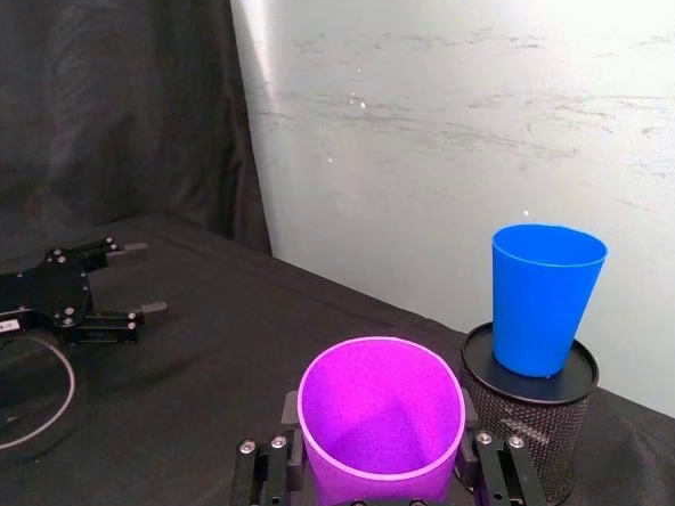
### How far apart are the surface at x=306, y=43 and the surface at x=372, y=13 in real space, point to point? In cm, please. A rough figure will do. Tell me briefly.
I'd say 17 centimetres.

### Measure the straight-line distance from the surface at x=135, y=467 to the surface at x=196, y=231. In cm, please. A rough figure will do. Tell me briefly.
Around 49 centimetres.

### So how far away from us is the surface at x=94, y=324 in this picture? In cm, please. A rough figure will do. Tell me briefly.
About 34 centimetres from the camera.

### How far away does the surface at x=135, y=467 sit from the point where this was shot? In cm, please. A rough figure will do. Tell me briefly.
Looks like 34 centimetres.

